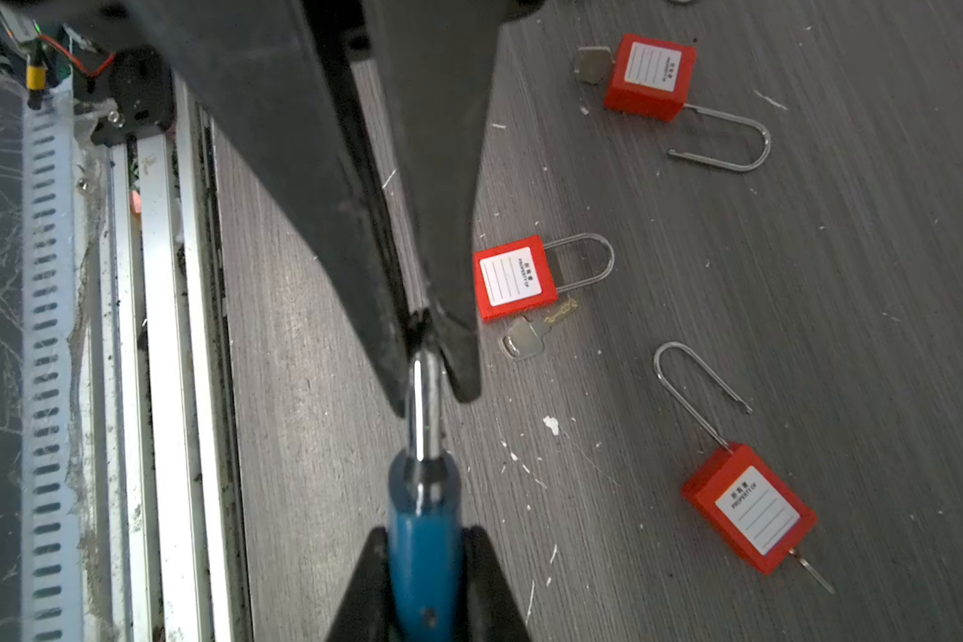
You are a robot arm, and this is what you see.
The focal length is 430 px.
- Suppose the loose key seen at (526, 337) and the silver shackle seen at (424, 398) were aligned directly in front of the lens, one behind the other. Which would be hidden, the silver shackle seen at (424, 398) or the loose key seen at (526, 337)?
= the loose key
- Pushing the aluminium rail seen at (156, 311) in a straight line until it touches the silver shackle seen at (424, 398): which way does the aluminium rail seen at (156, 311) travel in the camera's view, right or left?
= right
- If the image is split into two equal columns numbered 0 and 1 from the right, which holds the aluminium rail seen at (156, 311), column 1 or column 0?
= column 1
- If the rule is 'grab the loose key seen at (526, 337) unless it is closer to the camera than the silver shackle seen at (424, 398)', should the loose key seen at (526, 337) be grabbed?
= yes
